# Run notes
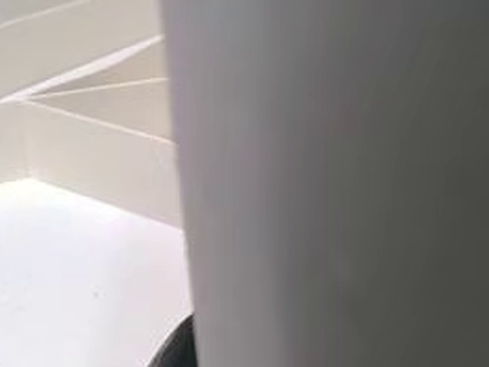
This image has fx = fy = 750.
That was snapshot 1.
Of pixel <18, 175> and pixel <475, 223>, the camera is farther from pixel <18, 175>.
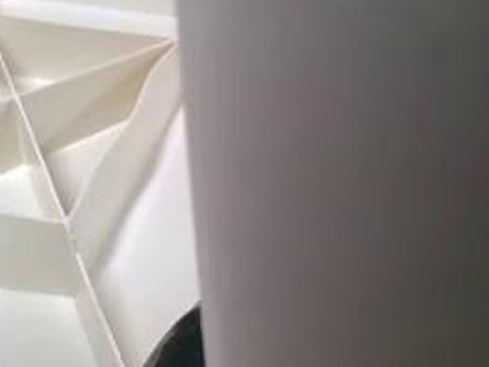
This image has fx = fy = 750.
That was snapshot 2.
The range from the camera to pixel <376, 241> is 4.8 centimeters.
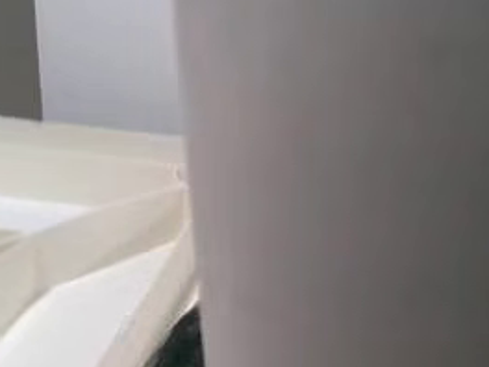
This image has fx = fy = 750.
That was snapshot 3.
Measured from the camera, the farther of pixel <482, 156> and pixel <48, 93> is pixel <48, 93>.
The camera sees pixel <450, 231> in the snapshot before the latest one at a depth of 4.7 centimeters.
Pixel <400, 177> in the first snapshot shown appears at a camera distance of 4.8 centimeters.
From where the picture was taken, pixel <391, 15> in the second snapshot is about 4.3 centimeters away.
